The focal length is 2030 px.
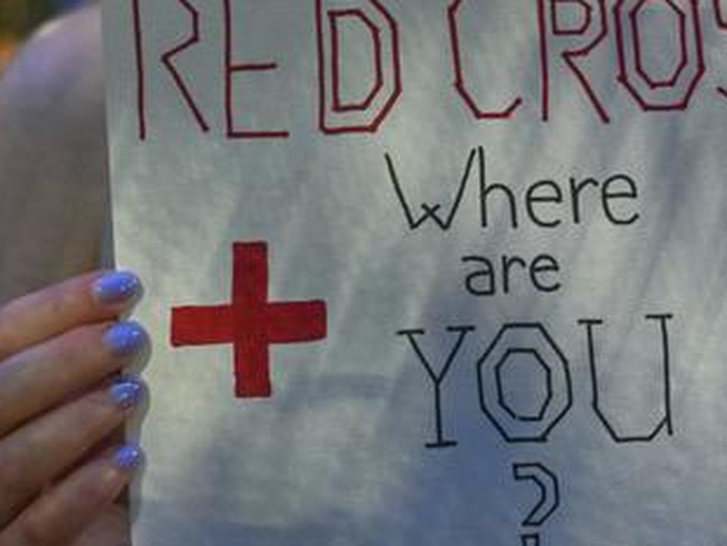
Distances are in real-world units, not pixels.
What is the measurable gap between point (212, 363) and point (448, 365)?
0.45 ft

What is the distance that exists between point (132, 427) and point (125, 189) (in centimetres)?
14

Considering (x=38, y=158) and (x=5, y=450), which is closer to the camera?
(x=5, y=450)

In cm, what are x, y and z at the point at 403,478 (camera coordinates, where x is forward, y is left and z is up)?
(118, -2, -12)

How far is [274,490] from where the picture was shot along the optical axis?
46.4 inches

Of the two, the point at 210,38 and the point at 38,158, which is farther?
the point at 38,158

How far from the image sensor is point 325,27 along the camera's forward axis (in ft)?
3.90

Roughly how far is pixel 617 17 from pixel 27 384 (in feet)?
1.32

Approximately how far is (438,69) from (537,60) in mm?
59

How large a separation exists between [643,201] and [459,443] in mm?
179

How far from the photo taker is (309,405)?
1180 millimetres

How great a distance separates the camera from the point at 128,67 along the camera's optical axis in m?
1.18

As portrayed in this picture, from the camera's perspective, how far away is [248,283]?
1.18m

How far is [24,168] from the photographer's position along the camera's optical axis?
4.64ft

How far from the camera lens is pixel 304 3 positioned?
119 centimetres

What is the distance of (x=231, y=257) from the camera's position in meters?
1.18

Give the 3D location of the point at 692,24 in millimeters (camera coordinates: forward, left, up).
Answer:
(1196, -196, 148)

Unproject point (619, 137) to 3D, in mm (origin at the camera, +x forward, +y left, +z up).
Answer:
(1190, -151, 80)

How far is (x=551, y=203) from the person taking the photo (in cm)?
119

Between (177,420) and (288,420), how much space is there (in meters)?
0.06
